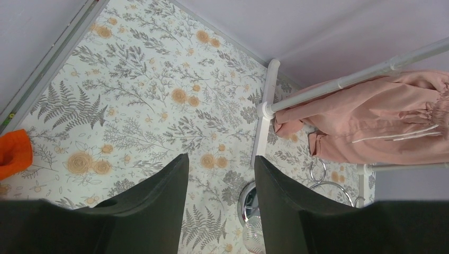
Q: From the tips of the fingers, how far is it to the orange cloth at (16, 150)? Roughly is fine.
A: approx. 439 mm
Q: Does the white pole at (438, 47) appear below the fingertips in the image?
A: no
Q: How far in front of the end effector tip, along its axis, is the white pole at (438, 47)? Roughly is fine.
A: approx. 242 mm
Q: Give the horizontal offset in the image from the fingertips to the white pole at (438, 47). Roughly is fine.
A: right: 333 mm
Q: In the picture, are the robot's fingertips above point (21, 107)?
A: no
